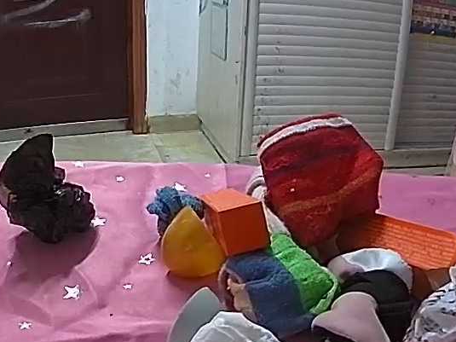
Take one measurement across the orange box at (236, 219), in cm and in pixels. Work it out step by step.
Real span ~ 2.9 cm
Opposite edges: (208, 226), (263, 214)
Span in the image = sqrt((263 - 208)**2 + (226 - 214)**2) = 56 px
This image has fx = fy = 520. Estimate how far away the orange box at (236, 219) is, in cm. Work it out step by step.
Distance = focal length * real span / span in the image = 520 * 2.9 / 56 = 26.9 cm
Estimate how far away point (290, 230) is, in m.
0.287
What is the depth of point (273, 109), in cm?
206.6
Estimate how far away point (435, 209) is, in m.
0.384
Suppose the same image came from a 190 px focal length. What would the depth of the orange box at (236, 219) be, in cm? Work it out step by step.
Distance = focal length * real span / span in the image = 190 * 2.9 / 56 = 9.8 cm
